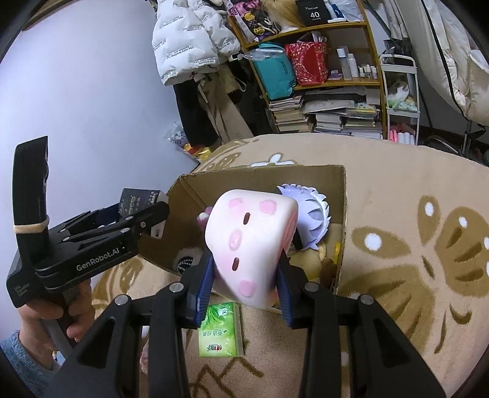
What's the depth of the pink roll plush in this frame? [centimeters] The range from the camera to the pink roll plush is 9.7 cm.
Looking at this photo, what's the depth of the green tissue packet? [centimeters] The camera depth at the green tissue packet is 18.9 cm.
What's the distance between the green tissue packet at (220, 330) and the pink roll plush at (251, 248)? [centimeters] The 3D distance between the green tissue packet and the pink roll plush comes to 16.2 cm.
What is the longest measurement of the pink roll plush? [centimeters] In real life, the pink roll plush is about 6.9 cm long.
